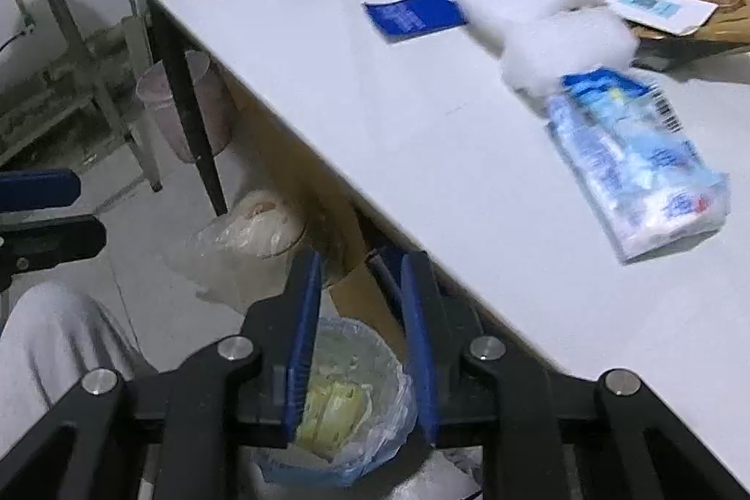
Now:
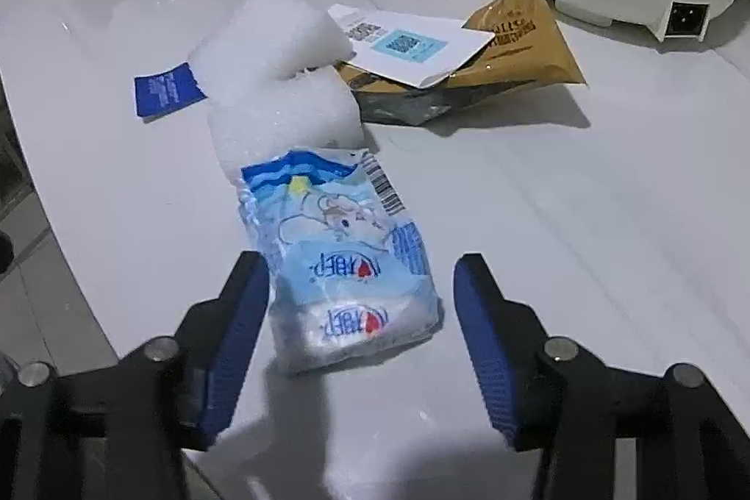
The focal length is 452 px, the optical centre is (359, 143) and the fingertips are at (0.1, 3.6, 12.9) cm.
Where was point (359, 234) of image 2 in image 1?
[671, 138]
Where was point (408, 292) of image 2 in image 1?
[715, 186]
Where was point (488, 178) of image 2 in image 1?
[722, 117]
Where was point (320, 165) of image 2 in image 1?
[622, 82]
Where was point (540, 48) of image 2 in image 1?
out of view
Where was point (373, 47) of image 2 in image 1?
[619, 1]
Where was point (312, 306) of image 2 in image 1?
[655, 190]
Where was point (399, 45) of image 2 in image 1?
[642, 3]
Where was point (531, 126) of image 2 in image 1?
[738, 84]
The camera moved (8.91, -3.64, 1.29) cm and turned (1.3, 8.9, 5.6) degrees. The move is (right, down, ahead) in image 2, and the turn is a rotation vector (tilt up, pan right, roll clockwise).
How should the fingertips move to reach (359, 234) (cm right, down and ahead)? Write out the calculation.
Same point in image 1: (671, 138)
Lens distortion: too large to triangulate
Depth ~ 13.8 cm
Right of the camera = (x - centre x) * depth / focal length = (359 - 359) * 13.8 / 452 = 0.0 cm
Down from the camera = (y - centre y) * depth / focal length = (234 - 143) * 13.8 / 452 = 2.8 cm
From the fingertips = (right, down, depth) - fingertips = (0.0, 2.8, 13.8) - (0.1, 3.6, 12.9) = (-0.1, -0.8, 0.9) cm
Would the fingertips close on that exact spot? maybe
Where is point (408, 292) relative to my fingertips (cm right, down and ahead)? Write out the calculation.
Same point in image 1: (715, 186)
Lens distortion: too large to triangulate
Depth ~ 12.3 cm
Right of the camera ~ 1.4 cm
Down from the camera ~ 4.2 cm
From the fingertips = (right, down, depth) - fingertips = (1.4, 4.2, 12.3) - (0.1, 3.6, 12.9) = (1.3, 0.6, -0.6) cm
Would the fingertips close on that exact spot? yes
